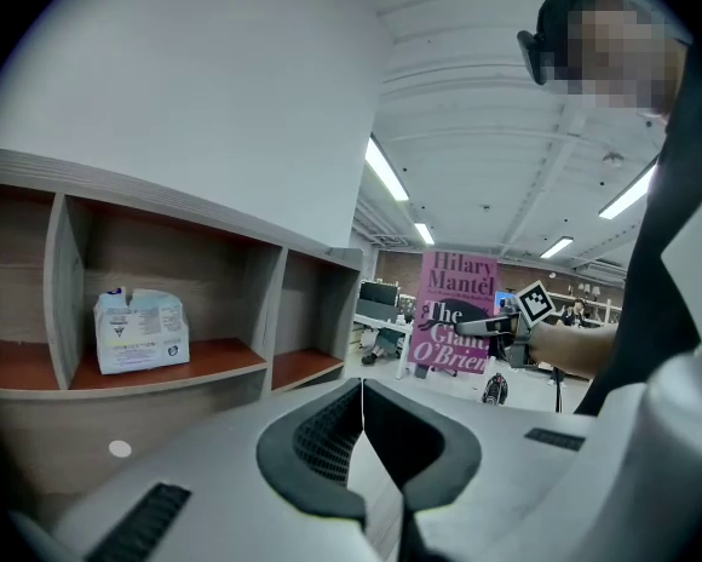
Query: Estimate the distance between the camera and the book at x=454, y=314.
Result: around 340 millimeters
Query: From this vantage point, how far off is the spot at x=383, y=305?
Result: around 2715 millimeters
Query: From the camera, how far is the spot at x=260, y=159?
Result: around 349 millimeters
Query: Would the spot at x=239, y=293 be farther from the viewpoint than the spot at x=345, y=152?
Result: no
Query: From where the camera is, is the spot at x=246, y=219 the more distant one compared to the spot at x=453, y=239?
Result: no
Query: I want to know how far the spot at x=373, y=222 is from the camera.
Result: around 3988 millimeters
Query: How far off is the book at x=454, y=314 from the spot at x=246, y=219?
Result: around 470 millimeters
